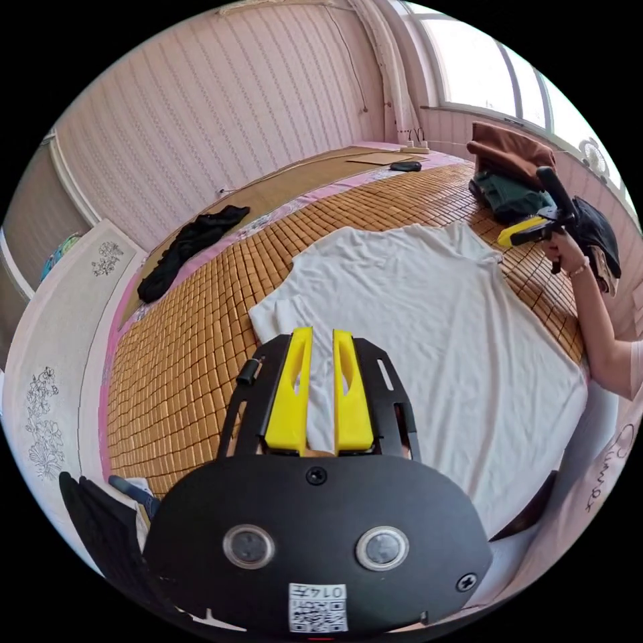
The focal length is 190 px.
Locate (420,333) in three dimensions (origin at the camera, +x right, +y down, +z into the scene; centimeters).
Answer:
(16.1, 1.0, 29.2)

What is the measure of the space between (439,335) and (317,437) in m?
0.25

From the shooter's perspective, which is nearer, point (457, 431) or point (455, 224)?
point (457, 431)

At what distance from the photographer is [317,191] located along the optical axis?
74.1 cm

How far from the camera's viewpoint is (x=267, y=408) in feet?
0.23

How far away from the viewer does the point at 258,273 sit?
49.8cm

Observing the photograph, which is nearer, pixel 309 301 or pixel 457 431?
pixel 457 431

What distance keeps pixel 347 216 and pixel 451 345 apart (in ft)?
1.62

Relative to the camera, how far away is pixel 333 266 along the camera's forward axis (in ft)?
1.39

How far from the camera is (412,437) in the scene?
0.201 feet

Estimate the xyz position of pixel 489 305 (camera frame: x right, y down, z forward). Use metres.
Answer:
(0.310, -0.041, 0.273)

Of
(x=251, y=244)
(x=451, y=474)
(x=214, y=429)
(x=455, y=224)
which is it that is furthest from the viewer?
(x=251, y=244)

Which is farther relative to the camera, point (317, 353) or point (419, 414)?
point (317, 353)

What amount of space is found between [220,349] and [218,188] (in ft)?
5.83

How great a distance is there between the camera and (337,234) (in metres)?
0.49

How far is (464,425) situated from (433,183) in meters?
0.89

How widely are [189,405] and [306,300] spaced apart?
0.36m

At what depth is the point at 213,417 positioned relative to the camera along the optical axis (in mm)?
307

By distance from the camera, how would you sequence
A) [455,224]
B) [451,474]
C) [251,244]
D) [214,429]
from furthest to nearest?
[251,244], [455,224], [214,429], [451,474]

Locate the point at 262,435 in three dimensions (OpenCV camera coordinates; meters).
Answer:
(-0.023, 0.040, 0.061)

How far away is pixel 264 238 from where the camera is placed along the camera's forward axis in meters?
0.61

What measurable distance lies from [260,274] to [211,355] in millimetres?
251

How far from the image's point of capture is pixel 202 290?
21.67 inches
